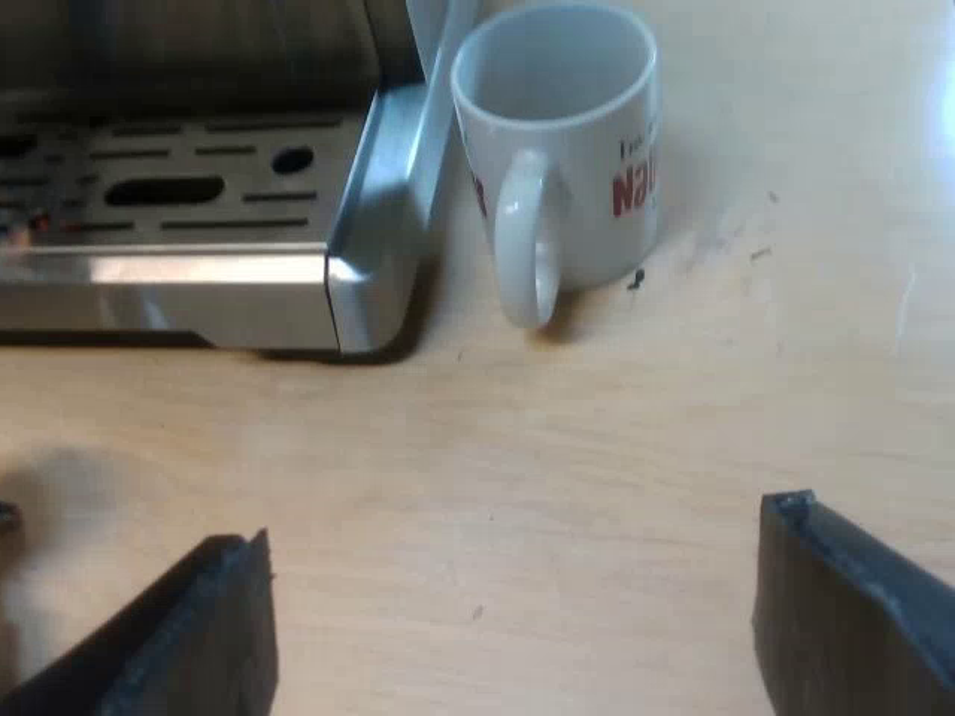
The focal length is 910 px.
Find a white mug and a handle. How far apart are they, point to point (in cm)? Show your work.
White mug: pixel (555, 88), depth ~ 40.5 cm
Handle: pixel (531, 200), depth ~ 33.3 cm
Difference across the image ~ 6.4 cm
Depth difference = 40.5 - 33.3 = 7.2 cm
Total distance = sqrt(difference across the image**2 + depth difference**2) = sqrt(6.4**2 + 7.2**2) = 9.6 cm
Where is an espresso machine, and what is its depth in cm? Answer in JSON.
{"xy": [220, 164], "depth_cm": 41.2}
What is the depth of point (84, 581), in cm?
36.0
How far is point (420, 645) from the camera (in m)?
0.323
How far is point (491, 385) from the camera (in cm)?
38.7
